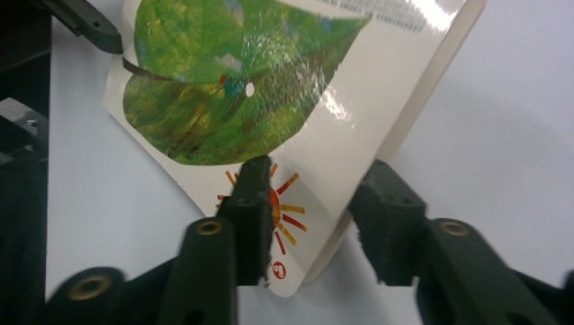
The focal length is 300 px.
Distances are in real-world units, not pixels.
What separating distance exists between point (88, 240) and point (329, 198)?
14.8cm

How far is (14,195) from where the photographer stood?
26.4 centimetres

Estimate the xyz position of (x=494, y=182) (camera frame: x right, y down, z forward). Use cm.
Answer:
(9.7, 0.9, 13.6)

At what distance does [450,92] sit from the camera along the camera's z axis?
16.4cm

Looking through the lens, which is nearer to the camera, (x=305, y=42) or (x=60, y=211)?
(x=305, y=42)

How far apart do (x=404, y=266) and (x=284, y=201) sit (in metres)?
0.043

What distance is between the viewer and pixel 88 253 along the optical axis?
0.160 m

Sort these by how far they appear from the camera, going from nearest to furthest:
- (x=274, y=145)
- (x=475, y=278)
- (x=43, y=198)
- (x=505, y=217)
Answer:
(x=475, y=278), (x=274, y=145), (x=505, y=217), (x=43, y=198)

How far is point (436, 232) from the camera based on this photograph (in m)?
0.065

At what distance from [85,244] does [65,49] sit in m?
0.202

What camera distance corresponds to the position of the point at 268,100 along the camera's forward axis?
11.0 cm

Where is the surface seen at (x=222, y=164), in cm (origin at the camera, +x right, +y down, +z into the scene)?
(-2.9, 0.1, 13.2)

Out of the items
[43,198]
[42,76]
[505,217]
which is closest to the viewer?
[505,217]

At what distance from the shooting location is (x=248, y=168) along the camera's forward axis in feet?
0.307

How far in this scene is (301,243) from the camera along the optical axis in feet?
0.317

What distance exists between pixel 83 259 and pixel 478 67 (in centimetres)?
24.7

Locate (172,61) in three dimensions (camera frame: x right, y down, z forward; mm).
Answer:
(-64, -56, 164)

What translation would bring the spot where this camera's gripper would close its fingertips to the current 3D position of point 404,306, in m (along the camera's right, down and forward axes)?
(0.039, 0.053, 0.008)

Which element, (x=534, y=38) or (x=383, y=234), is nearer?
(x=383, y=234)

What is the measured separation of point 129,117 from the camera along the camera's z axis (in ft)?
0.633

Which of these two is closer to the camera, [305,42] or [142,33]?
[305,42]

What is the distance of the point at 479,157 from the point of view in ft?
0.469

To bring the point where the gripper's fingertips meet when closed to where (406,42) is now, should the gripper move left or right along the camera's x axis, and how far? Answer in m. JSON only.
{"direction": "right", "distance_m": 0.024}

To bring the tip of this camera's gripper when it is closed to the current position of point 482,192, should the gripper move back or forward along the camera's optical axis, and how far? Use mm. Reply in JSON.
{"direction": "forward", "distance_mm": 22}

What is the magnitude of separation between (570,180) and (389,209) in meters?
0.119

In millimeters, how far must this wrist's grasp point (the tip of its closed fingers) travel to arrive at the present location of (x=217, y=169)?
47
